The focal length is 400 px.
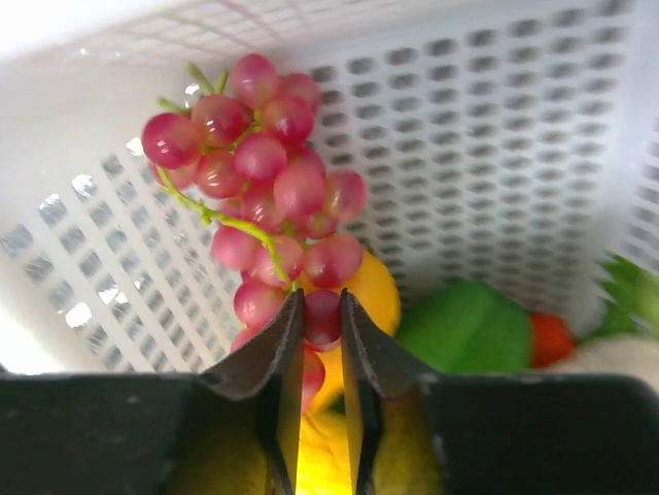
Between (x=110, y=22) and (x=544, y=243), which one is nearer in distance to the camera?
(x=110, y=22)

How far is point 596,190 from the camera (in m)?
0.193

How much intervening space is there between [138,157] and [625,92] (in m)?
0.198

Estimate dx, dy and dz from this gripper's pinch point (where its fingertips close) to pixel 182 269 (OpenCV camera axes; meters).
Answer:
(-0.060, -0.012, 0.022)

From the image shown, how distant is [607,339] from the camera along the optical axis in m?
0.191

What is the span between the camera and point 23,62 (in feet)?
0.275

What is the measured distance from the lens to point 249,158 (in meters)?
0.132

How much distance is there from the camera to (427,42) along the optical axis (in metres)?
0.156

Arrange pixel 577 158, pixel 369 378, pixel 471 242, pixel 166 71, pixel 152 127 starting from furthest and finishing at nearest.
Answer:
pixel 471 242, pixel 577 158, pixel 166 71, pixel 152 127, pixel 369 378

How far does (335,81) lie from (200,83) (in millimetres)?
53

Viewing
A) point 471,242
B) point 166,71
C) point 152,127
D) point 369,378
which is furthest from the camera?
point 471,242

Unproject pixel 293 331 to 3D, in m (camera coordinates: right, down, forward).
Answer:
(-0.009, 0.022, 0.105)

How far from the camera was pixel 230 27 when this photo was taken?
0.107m

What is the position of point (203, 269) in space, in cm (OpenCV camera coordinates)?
(-5.7, 1.0, 18.3)

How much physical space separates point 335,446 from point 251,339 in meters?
0.125

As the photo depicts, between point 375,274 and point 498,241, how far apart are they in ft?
0.252

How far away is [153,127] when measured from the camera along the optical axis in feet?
0.394

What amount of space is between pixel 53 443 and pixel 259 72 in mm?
136

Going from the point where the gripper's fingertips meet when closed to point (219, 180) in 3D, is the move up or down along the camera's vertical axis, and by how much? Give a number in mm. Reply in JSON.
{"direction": "up", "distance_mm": 43}

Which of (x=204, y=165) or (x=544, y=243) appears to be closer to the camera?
(x=204, y=165)

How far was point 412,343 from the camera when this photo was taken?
7.23 inches

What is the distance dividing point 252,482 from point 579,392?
1.82 inches

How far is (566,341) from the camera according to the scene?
210mm

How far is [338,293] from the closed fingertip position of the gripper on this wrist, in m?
0.008

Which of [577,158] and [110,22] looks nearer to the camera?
[110,22]

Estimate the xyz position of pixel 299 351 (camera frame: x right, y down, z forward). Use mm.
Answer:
(-7, 26, 104)

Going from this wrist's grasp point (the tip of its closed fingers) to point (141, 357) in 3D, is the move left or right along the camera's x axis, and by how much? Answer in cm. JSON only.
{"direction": "left", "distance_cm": 6.8}
